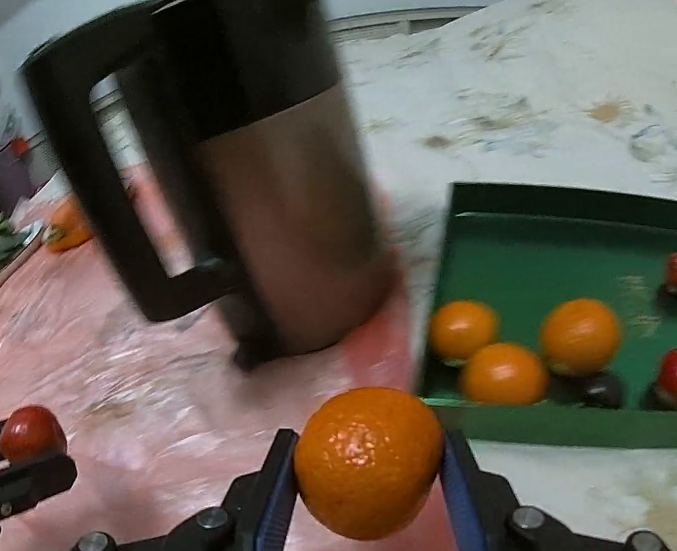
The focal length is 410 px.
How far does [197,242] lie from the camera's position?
0.22 metres

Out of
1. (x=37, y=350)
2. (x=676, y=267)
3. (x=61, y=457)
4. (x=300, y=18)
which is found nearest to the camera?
(x=61, y=457)

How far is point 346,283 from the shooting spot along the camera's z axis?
0.26 m

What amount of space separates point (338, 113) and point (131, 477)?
9.28 inches

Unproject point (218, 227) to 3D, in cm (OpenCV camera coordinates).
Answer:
(-6.4, -2.7, 21.3)

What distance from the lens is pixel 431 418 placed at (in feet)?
0.34

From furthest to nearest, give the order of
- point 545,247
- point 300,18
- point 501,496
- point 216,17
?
point 545,247 → point 300,18 → point 216,17 → point 501,496

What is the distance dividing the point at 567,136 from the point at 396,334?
38.8 cm

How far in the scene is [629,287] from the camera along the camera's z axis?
0.24 meters

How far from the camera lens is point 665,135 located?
397 millimetres

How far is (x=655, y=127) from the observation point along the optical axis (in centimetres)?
41.2

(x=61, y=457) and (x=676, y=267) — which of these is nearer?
(x=61, y=457)

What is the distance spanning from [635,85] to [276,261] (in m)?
0.61

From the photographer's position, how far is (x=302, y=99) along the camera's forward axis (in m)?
0.19

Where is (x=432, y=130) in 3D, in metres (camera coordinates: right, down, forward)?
(0.118, -0.191, 0.504)

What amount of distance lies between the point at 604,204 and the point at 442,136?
23.6 centimetres

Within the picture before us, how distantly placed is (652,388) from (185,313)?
0.26 meters

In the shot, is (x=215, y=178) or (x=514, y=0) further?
(x=514, y=0)

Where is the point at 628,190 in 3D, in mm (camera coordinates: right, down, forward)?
(292, -98, 339)

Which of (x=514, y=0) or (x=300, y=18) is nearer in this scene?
(x=300, y=18)

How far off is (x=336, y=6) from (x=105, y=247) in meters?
1.92

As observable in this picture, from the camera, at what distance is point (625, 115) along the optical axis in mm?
448

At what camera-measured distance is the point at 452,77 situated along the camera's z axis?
2.321 ft
